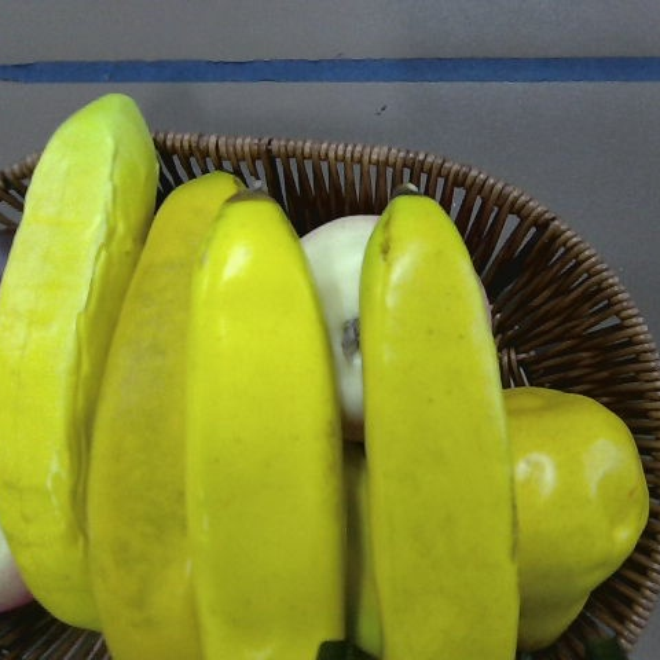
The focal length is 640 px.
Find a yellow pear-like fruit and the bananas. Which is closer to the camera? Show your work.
Yellow pear-like fruit: pixel (579, 509), depth ≈ 18.2 cm
Bananas: pixel (421, 453), depth ≈ 15.5 cm
Comparison: 15.5 < 18.2
Closer to the camera: bananas
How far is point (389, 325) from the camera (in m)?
0.160
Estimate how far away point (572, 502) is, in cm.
18.2
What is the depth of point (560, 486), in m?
0.183
